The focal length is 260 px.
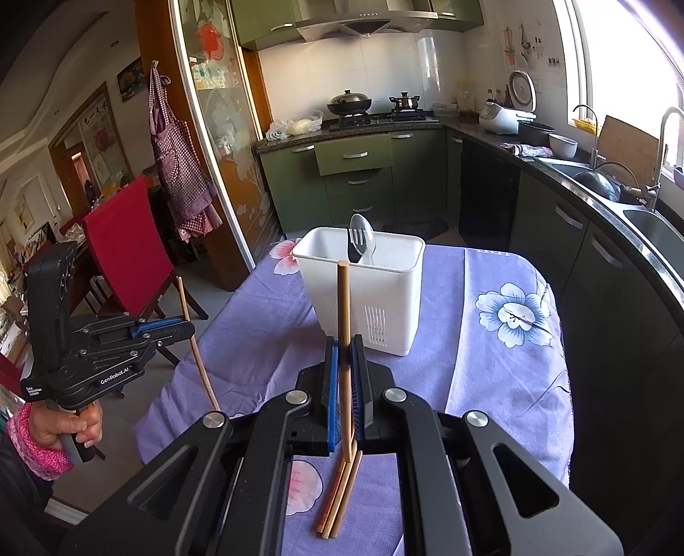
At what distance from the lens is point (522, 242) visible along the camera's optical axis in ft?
2.832

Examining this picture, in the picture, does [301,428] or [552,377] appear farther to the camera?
[552,377]

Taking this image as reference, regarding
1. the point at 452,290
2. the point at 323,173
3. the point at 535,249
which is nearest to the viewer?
the point at 452,290

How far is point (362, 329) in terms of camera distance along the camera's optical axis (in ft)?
1.114

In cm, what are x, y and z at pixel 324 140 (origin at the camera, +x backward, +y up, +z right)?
(-151.9, 90.7, -10.2)

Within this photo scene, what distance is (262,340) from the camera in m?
0.413

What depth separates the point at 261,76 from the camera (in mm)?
1606

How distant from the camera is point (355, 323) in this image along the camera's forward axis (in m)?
0.337

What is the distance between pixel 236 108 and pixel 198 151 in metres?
0.535

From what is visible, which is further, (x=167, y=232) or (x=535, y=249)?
(x=167, y=232)

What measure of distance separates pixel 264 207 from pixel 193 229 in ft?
1.891

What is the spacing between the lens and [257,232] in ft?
5.238

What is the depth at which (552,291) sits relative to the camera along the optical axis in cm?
67.8

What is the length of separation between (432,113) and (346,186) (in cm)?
102.9

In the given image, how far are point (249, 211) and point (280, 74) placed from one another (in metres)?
1.277

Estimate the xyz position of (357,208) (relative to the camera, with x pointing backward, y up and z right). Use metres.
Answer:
(-1.872, 0.538, 0.127)

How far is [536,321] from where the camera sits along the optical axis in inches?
12.99

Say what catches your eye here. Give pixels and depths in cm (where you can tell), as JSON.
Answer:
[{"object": "pink sleeve", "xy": [25, 448]}, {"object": "red chair", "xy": [124, 252], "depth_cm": 90.3}, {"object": "wok", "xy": [348, 102], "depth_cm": 149.1}]
